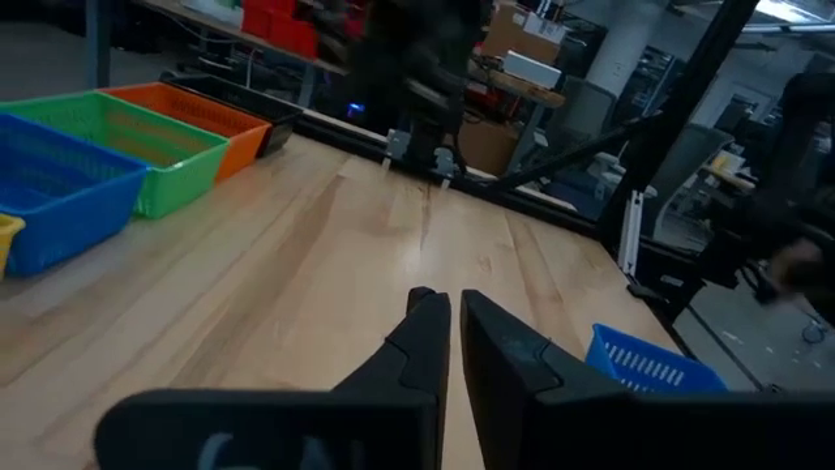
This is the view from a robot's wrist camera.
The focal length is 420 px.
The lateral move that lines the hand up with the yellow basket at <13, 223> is 9.9 in to the left.
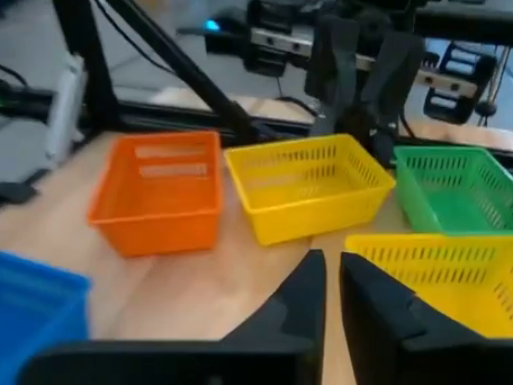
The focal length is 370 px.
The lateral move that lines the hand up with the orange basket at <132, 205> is 7.5 in to the left.
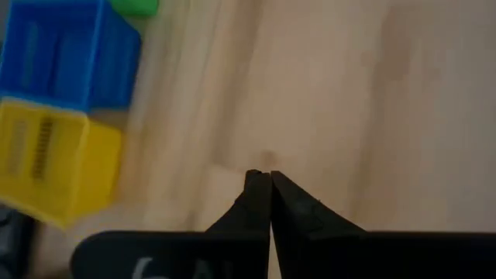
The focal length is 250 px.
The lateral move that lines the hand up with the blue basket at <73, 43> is 10.1 in to the left.
